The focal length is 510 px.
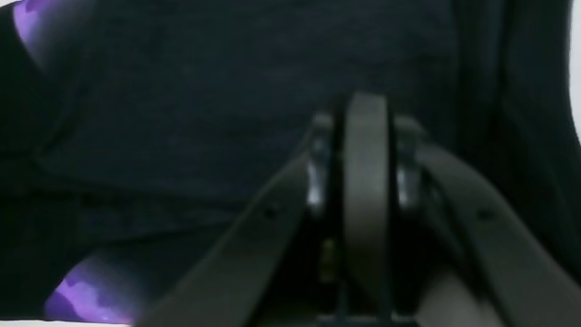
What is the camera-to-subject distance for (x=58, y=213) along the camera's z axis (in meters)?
0.29

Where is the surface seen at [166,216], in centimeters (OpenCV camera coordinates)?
(-5.7, 2.5, 25.1)

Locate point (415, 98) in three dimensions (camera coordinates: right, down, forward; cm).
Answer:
(4.8, -2.5, 18.9)

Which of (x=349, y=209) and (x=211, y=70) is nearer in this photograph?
(x=349, y=209)

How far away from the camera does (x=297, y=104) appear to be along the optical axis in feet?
0.71

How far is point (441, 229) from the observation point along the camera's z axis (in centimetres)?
8.3

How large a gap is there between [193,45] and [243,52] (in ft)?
0.09

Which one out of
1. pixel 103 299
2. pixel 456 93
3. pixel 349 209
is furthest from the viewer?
pixel 103 299

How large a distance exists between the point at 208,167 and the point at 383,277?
15.7cm

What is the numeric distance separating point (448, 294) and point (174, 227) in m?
0.18

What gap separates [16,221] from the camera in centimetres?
30.2

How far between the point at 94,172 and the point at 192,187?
0.195ft

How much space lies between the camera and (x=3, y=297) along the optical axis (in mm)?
311

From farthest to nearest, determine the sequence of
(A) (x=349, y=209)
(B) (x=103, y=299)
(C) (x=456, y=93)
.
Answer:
1. (B) (x=103, y=299)
2. (C) (x=456, y=93)
3. (A) (x=349, y=209)

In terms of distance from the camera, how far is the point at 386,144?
0.317 ft

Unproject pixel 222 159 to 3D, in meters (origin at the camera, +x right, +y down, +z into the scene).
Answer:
(-0.029, -0.002, 0.235)

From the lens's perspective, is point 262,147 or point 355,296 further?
point 262,147

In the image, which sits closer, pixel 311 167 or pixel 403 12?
pixel 311 167

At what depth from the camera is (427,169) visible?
9.2 centimetres

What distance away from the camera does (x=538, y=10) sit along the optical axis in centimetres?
16.6

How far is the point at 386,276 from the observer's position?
0.09 metres

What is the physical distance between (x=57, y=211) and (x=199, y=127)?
99mm

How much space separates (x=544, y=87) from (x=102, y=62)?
0.686 ft
